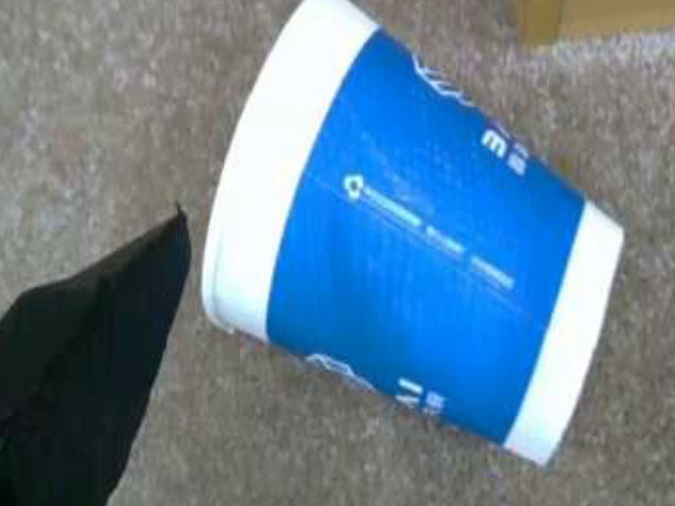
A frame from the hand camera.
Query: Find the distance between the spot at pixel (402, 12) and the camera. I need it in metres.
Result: 0.269m.
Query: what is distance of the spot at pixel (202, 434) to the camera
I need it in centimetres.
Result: 24.0cm.
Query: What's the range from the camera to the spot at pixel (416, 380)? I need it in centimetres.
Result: 18.7cm.
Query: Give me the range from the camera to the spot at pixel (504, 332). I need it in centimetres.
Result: 17.7cm.
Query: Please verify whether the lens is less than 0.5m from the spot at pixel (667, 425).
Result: Yes.
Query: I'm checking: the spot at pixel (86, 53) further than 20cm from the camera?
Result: Yes.
